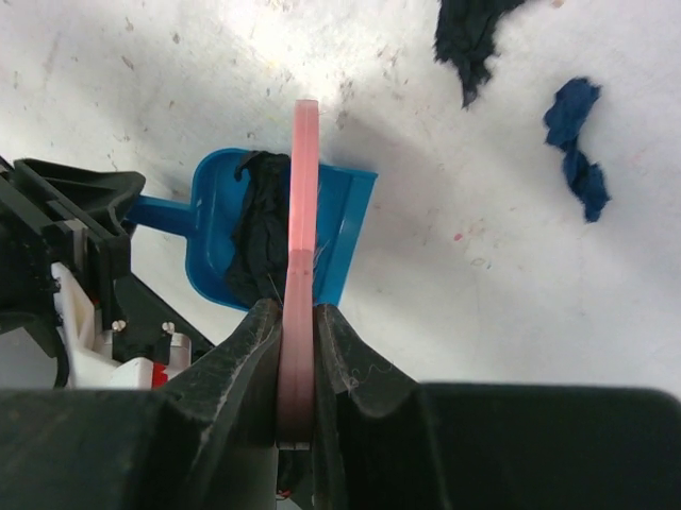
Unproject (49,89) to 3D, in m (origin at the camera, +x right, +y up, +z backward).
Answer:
(-0.225, 0.128, -0.338)

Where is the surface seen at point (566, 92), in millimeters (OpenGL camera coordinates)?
(111, 80, -235)

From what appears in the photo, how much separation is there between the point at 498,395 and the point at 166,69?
32.7 centimetres

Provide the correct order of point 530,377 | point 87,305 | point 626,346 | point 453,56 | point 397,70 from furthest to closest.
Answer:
point 530,377
point 626,346
point 397,70
point 453,56
point 87,305

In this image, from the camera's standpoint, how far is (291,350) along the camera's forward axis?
0.111 m

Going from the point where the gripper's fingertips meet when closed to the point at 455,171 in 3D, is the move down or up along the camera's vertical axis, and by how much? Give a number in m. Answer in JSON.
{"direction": "up", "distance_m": 0.067}

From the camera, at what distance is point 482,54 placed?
0.241m

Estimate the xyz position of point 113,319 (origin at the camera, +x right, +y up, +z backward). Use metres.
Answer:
(-0.100, -0.028, -0.196)

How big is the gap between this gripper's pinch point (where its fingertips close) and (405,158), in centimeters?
16.1

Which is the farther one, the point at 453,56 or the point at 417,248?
the point at 417,248

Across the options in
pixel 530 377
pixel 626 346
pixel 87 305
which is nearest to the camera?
pixel 87 305

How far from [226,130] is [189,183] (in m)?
0.053

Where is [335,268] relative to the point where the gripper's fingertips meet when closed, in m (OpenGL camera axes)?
(0.011, 0.009, -0.151)

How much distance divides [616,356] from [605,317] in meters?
0.028

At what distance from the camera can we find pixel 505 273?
292mm

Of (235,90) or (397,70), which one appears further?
(235,90)

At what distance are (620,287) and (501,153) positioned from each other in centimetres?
10.4

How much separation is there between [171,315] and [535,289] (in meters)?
0.290

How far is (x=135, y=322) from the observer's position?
416mm

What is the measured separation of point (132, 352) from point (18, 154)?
12.06 inches

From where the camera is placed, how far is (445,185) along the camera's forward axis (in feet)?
0.921

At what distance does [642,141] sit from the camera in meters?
0.243

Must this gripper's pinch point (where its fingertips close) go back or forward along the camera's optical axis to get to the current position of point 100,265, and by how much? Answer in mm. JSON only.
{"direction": "forward", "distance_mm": 50}

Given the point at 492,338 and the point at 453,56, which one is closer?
the point at 453,56

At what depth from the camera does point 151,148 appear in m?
0.332

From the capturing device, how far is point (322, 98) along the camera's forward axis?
280 millimetres

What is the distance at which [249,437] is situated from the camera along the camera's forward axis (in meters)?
0.063
